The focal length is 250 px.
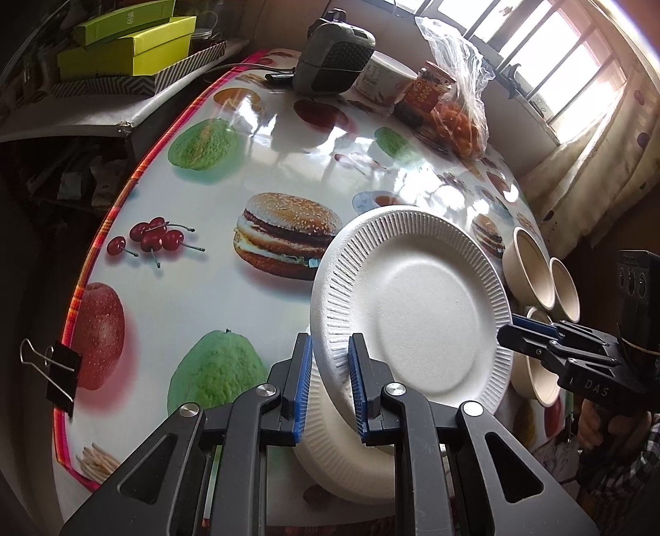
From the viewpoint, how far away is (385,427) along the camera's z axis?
0.067m

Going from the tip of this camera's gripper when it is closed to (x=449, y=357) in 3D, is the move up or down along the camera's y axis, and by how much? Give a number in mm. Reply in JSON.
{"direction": "down", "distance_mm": 21}

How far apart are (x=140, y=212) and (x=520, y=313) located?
477 millimetres

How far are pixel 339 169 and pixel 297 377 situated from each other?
0.240 meters

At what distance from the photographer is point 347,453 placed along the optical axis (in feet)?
0.482

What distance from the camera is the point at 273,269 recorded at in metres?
0.193

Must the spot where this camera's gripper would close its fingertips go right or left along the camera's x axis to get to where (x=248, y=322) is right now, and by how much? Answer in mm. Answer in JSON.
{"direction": "left", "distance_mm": 55}

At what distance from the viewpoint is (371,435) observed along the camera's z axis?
67 millimetres

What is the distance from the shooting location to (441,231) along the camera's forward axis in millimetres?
179

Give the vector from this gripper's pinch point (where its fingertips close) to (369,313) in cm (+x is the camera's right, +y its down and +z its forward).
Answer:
(2.4, -1.3, 1.5)

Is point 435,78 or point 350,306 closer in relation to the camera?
point 350,306

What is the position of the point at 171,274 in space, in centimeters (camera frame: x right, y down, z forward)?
(-11.5, -0.2, 16.1)

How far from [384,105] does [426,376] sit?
481 mm

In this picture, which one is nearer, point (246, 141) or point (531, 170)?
point (246, 141)

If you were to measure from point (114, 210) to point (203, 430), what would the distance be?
0.679ft

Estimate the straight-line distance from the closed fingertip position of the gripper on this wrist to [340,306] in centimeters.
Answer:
2.1

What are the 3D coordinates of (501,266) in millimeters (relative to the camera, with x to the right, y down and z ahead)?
(263, -16, 319)

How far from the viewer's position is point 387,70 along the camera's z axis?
330 mm

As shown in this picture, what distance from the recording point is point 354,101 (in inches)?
14.60

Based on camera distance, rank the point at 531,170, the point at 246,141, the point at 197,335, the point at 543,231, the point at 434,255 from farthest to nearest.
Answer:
the point at 531,170, the point at 543,231, the point at 246,141, the point at 434,255, the point at 197,335

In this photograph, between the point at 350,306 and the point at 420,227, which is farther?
the point at 420,227

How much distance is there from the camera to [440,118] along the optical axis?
405mm

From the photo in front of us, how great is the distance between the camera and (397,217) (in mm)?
164

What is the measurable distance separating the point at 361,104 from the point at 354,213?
10.94 inches

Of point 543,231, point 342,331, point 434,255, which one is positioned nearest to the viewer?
point 342,331

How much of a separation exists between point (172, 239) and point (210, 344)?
0.088 m

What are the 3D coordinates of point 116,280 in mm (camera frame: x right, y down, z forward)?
(-158, 3, 141)
